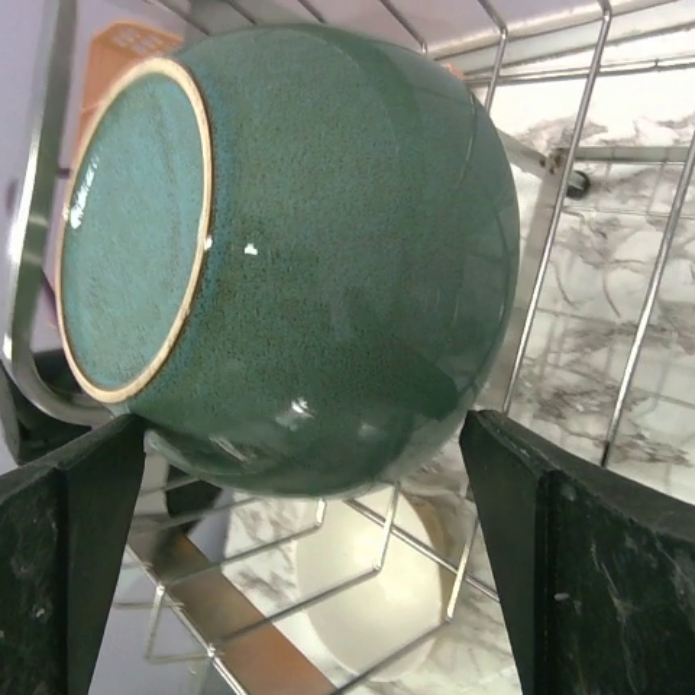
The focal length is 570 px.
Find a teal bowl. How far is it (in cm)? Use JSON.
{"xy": [290, 245], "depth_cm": 11.8}
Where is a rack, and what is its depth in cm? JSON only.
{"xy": [456, 44], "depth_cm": 58.7}
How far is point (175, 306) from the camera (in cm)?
12.6
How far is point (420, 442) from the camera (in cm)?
14.2
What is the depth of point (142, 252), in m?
0.136
